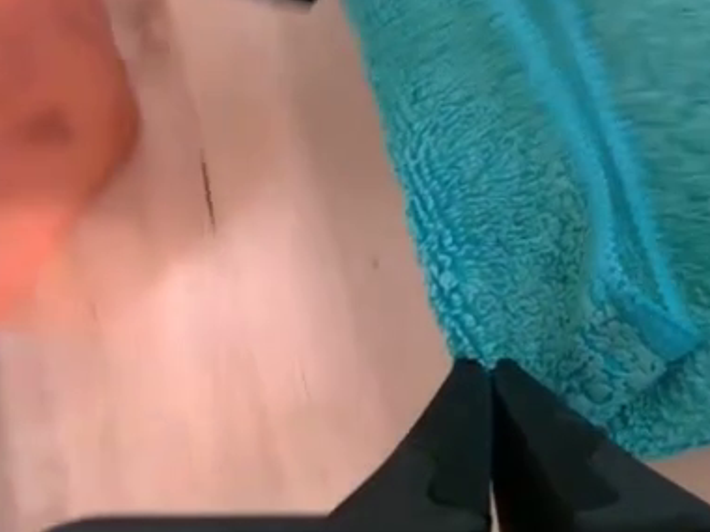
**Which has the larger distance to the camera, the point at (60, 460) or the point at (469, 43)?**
the point at (60, 460)

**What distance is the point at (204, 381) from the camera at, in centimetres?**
22.0 cm

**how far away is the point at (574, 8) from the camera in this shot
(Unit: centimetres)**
13.4 cm

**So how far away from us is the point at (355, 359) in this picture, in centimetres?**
17.5 cm

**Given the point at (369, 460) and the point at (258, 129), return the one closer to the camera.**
the point at (369, 460)

